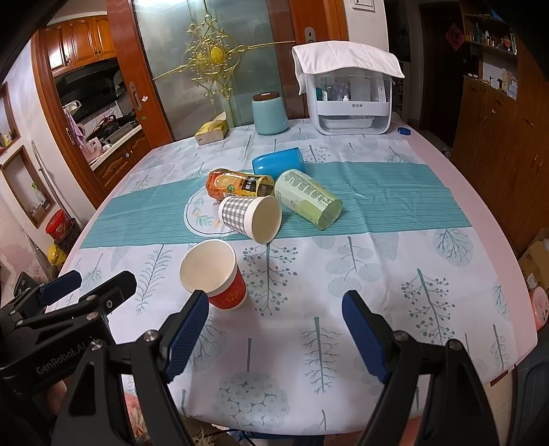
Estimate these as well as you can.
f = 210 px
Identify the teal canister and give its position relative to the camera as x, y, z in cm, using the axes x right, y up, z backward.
[-2.2, 39.7, -55.2]

